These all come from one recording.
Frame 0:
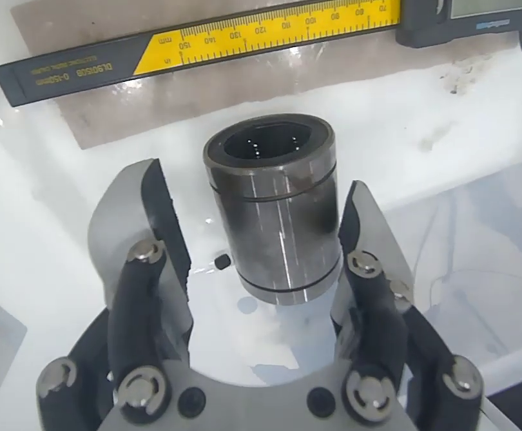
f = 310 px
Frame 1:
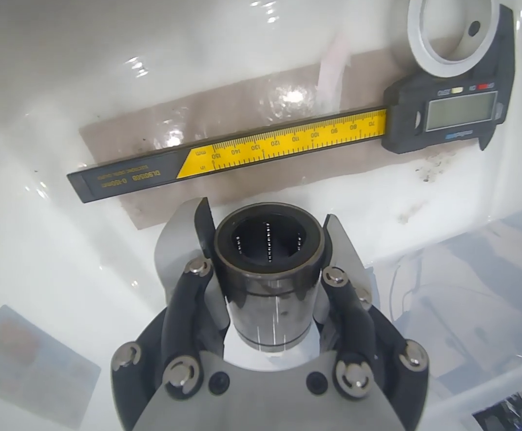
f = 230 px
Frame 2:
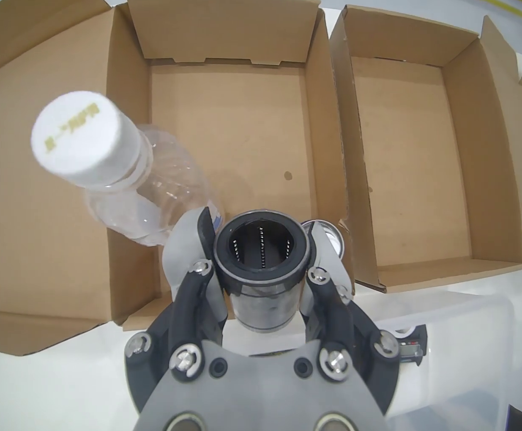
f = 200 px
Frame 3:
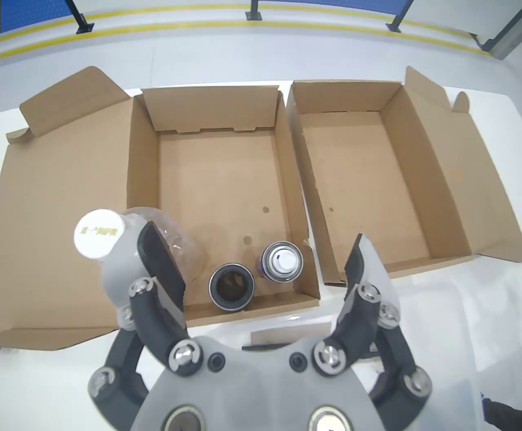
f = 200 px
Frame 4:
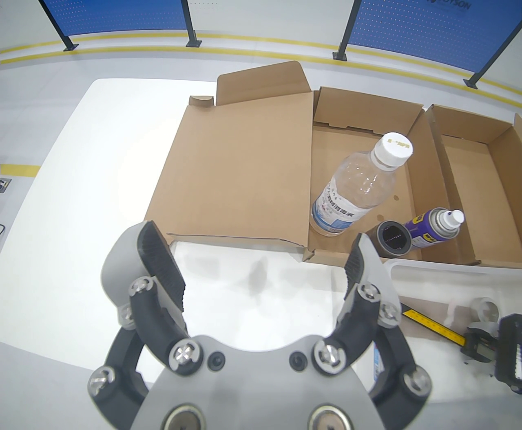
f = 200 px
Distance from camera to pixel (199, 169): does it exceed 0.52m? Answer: no
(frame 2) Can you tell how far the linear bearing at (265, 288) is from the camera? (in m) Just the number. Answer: 0.094
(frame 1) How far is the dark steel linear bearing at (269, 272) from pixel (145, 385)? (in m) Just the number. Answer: 0.053
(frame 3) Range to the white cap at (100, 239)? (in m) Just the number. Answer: 0.108
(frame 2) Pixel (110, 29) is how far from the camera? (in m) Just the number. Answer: 0.185
